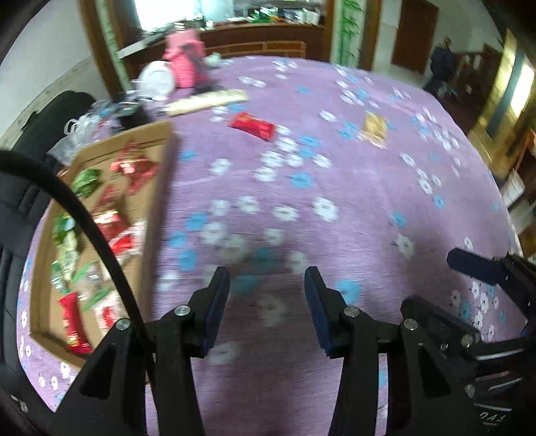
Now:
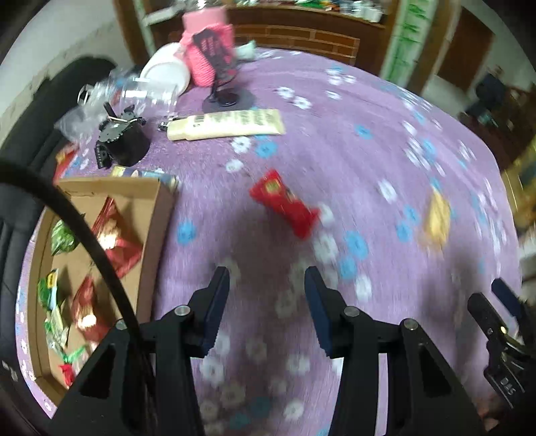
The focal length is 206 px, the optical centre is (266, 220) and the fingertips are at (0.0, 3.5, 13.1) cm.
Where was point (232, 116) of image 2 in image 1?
[211, 94]
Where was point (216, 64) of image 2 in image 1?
[196, 68]
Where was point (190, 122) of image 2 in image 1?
[182, 101]
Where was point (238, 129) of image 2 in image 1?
[216, 101]
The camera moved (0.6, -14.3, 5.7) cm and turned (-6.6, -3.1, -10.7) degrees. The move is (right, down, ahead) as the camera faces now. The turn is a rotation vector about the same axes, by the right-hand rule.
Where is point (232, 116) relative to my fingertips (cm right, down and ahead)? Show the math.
Match in image 1: (211, 94)
Lens distortion: too large to triangulate
Depth: about 22.6 cm
Right of the camera: about -4.1 cm
Down from the camera: about -12.7 cm
Offset = (right, down, depth) - fingertips = (-4.1, -12.7, 22.6) - (0.0, 3.5, 13.1) = (-4.1, -16.2, 9.5) cm
Between the fingers? no
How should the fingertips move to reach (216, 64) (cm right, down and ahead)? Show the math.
Match in image 1: (196, 68)
Lens distortion: too large to triangulate
Depth: about 20.1 cm
Right of the camera: about -6.4 cm
Down from the camera: about -19.7 cm
Offset = (right, down, depth) - fingertips = (-6.4, -19.7, 20.1) - (0.0, 3.5, 13.1) = (-6.4, -23.2, 7.0) cm
Between the fingers? no
